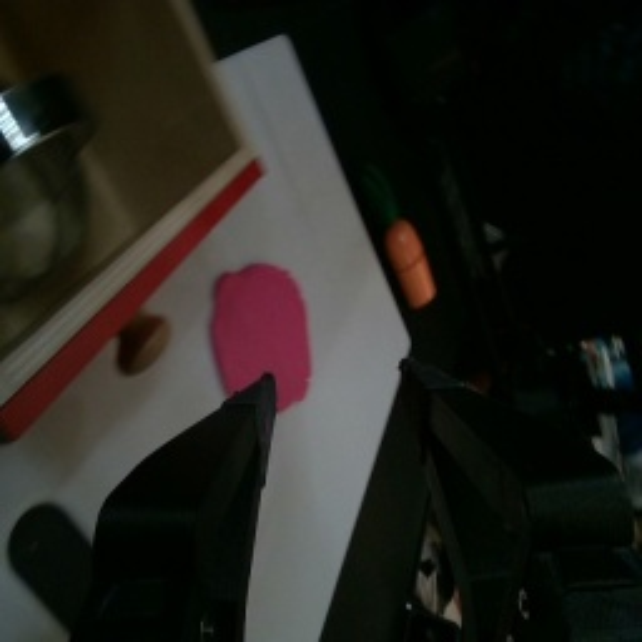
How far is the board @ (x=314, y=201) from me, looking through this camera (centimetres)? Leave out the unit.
33.8

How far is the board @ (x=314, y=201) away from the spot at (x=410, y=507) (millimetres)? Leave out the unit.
236

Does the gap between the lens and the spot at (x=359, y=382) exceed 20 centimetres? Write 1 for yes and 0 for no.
1

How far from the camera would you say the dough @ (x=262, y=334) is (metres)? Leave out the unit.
0.258

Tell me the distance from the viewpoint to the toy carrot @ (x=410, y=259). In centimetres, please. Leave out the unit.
40.9

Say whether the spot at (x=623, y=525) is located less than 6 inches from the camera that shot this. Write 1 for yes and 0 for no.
1

